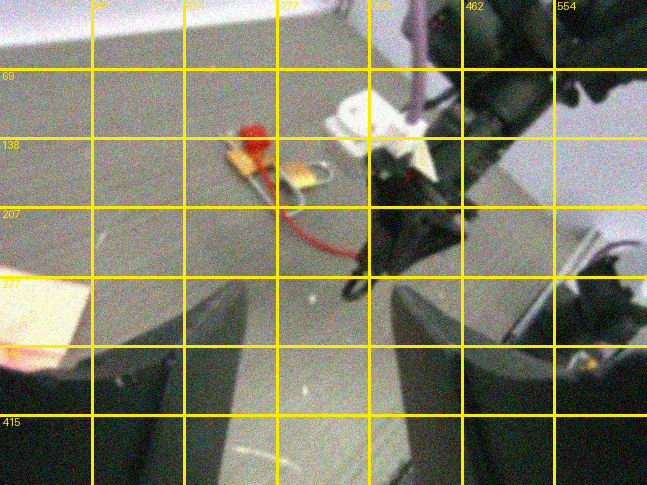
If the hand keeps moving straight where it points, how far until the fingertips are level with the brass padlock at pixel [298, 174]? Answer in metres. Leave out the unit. 0.340
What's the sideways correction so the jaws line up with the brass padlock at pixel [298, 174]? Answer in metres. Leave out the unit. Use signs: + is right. -0.035
